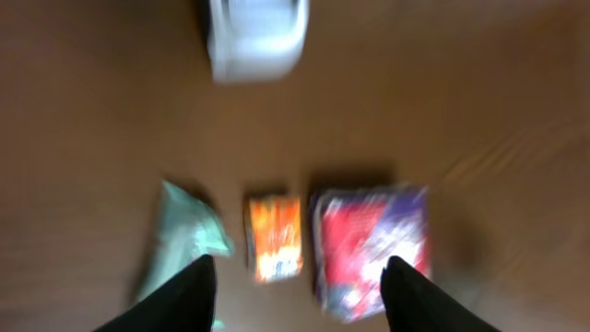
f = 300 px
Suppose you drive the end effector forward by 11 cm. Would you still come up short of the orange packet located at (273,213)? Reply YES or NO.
YES
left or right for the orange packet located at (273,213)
Left
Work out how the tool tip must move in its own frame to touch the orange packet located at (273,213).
Left by 2.4 cm, down by 10.9 cm and forward by 18.9 cm
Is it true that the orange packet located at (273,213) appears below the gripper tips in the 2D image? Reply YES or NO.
NO
